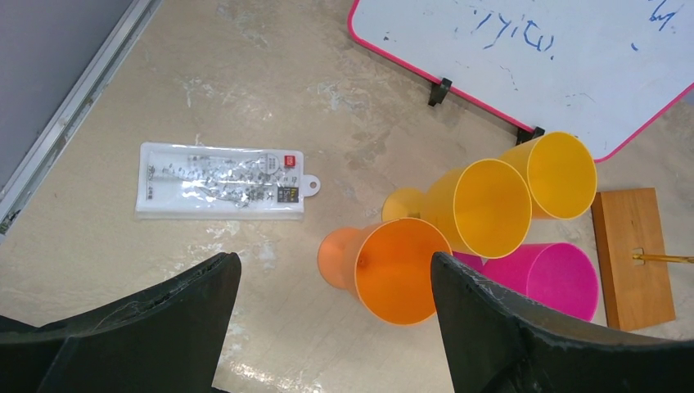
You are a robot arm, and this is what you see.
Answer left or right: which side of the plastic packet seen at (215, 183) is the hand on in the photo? right
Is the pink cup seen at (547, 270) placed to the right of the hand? Yes.
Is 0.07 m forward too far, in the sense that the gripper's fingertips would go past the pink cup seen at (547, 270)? No.
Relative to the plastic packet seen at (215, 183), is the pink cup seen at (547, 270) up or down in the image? down
